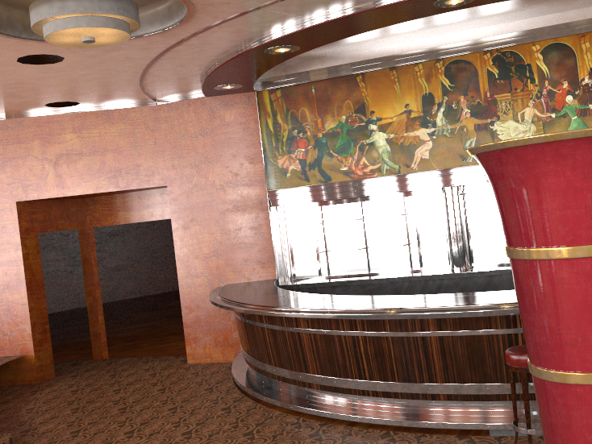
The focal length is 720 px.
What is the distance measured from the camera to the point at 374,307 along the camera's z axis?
5980 mm

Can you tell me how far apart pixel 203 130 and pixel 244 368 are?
3.18m

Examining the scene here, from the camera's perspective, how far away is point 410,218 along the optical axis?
29.6 ft

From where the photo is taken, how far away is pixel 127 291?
20356 mm

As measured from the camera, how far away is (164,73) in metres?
8.06

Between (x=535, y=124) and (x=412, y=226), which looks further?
(x=412, y=226)

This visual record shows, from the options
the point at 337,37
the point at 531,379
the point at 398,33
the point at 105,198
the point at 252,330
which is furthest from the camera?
the point at 105,198

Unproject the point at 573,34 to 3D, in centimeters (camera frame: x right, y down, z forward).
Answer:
(312, -211, 787)

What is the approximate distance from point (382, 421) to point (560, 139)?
5183 mm

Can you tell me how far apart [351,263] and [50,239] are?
12010mm

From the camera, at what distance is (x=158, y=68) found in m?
7.78

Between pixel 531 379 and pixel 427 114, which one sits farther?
pixel 427 114

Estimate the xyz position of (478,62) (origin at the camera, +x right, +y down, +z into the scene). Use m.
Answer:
(2.16, -1.89, 8.36)

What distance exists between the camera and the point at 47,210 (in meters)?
10.3

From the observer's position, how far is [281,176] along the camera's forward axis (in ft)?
31.1

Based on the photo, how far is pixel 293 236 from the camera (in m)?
9.68

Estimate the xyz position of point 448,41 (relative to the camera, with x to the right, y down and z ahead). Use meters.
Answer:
(1.82, -2.15, 8.42)

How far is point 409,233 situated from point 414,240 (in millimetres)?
111

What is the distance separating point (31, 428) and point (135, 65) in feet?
12.8

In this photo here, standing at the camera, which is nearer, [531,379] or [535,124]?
[531,379]

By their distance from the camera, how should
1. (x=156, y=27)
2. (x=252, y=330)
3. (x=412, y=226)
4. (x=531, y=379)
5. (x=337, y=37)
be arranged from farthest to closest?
(x=412, y=226)
(x=252, y=330)
(x=337, y=37)
(x=156, y=27)
(x=531, y=379)

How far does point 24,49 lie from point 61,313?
43.1ft

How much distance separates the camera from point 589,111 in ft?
25.9
